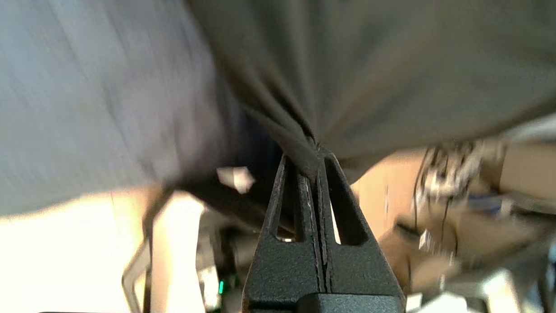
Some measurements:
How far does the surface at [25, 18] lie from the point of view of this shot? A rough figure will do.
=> 6 inches
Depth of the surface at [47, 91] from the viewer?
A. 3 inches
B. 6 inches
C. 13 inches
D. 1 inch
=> B
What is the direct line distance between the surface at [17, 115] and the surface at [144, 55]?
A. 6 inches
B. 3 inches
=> B
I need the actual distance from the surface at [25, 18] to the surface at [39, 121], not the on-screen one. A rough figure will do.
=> 2 inches
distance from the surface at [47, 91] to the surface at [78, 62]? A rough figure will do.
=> 1 inch
